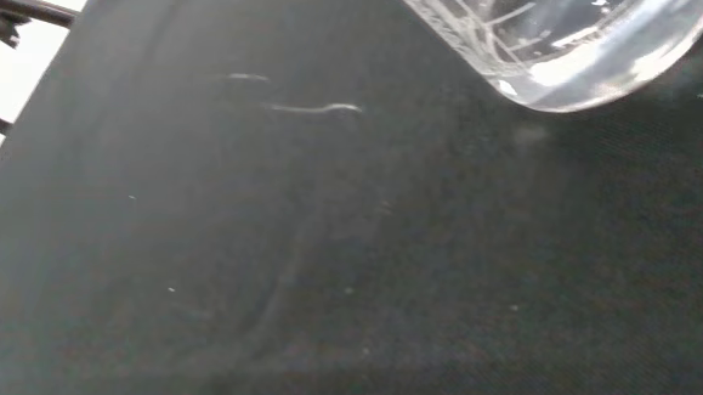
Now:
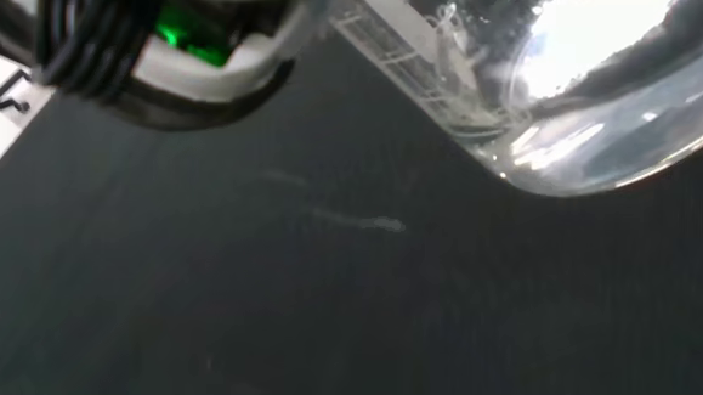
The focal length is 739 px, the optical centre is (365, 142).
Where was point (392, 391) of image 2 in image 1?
[339, 287]
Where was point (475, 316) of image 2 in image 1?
[426, 189]
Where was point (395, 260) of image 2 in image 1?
[348, 143]
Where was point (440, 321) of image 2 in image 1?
[390, 201]
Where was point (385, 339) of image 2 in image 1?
[335, 231]
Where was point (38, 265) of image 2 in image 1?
[38, 208]
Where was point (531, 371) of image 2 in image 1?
[483, 241]
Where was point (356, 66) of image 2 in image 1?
out of view
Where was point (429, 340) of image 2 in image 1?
[378, 224]
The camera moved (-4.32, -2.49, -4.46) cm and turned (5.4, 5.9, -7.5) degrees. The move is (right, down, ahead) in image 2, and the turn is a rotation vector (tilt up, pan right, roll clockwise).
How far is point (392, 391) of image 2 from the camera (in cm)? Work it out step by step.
Match in image 1: (339, 287)
Lens distortion: small
With the camera's turn undone = (339, 287) rotated by (-5.4, -5.9, 7.5) degrees = (237, 353)
Parallax in x = 237 - 392 = -155 px
Pixels from centre = 237 - 365 = -128 px
Depth = (focal length × move right - pixels from centre × move ahead) / parallax = (739 × (-4.32) - (-128) × (-4.46)) / (-155) = (-3192.48 - 570.88) / (-155) = -3763.36 / (-155) = 24.3 cm
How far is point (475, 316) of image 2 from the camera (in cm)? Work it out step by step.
Match in image 1: (426, 189)
Lens distortion: small
With the camera's turn undone = (426, 189) rotated by (-5.4, -5.9, 7.5) degrees = (339, 262)
Parallax in x = 339 - 475 = -136 px
Pixels from centre = 339 - 365 = -26 px
Depth = (focal length × move right - pixels from centre × move ahead) / parallax = (739 × (-4.32) - (-26) × (-4.46)) / (-136) = (-3192.48 - 115.96) / (-136) = -3308.44 / (-136) = 24.3 cm
